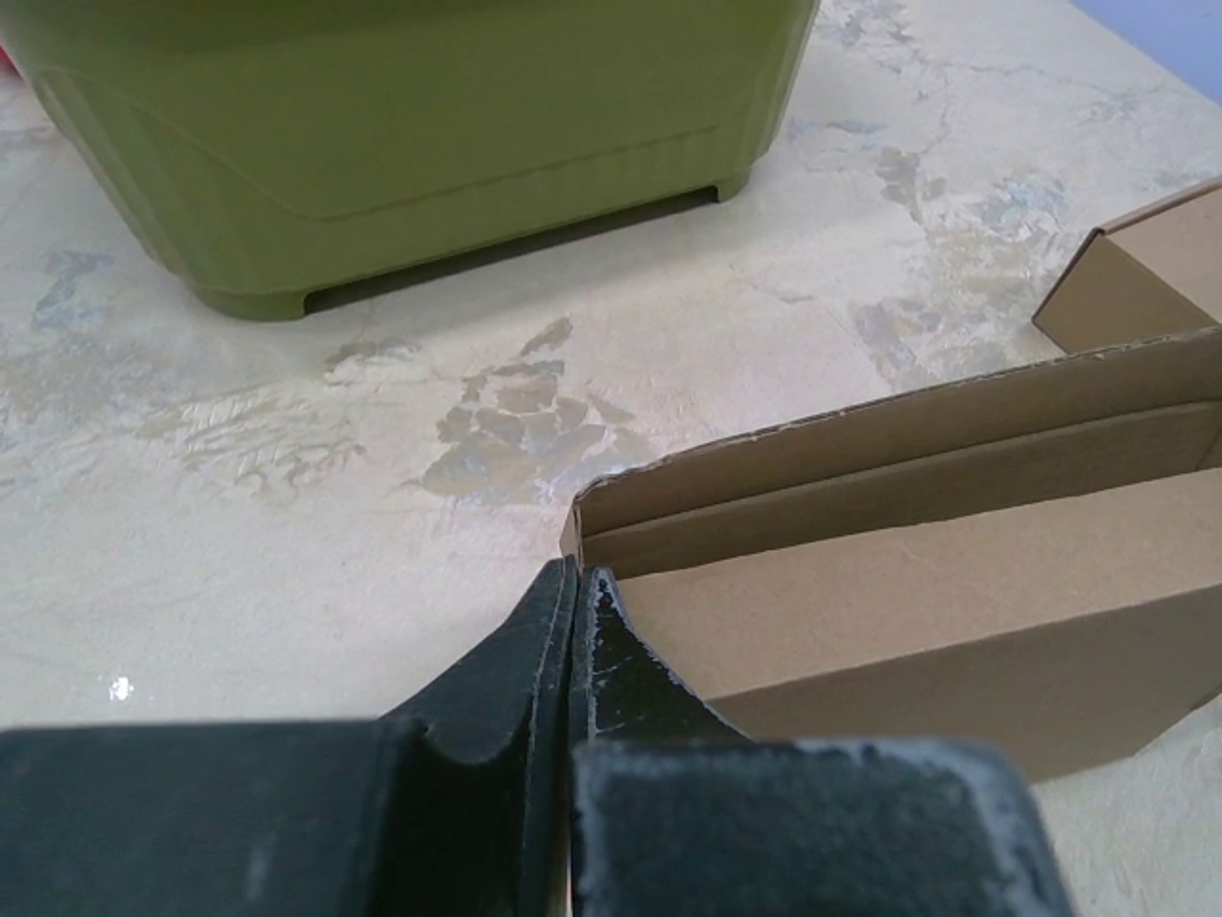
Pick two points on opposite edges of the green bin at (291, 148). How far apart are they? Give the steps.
Physical size ≈ 30.8 cm
Edge pixels: (86, 159), (755, 159)
Size in pixels = 755 - 86 = 669 px
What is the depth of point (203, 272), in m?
0.322
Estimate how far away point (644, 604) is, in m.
0.152
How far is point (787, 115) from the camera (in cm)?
49.1
